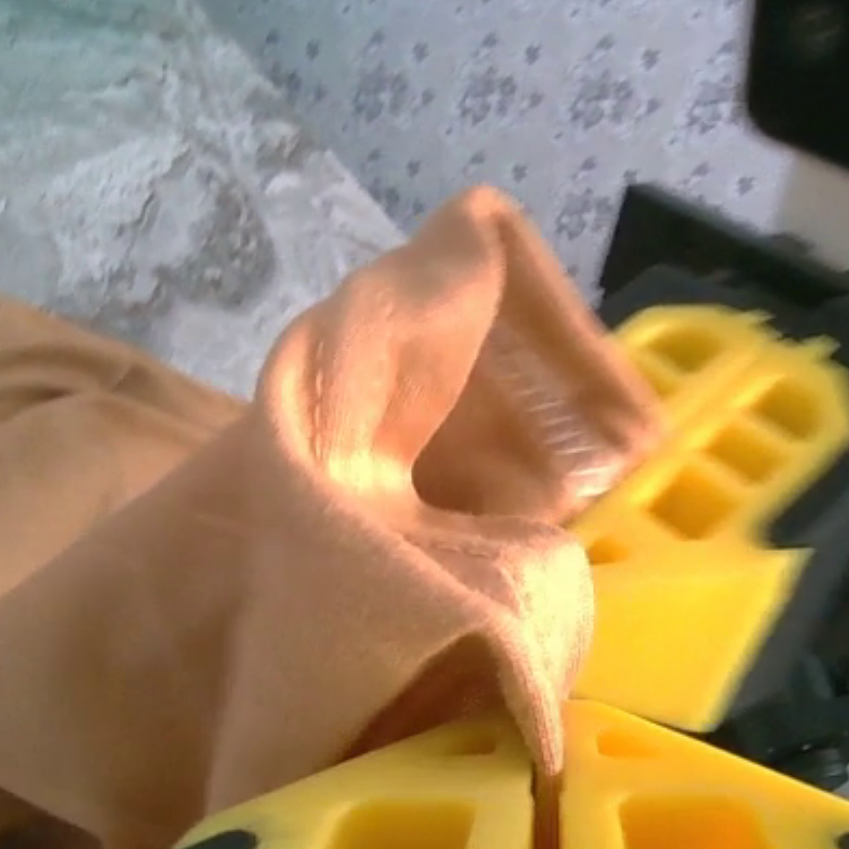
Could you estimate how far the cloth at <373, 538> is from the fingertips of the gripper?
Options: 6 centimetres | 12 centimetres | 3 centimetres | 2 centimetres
3 centimetres

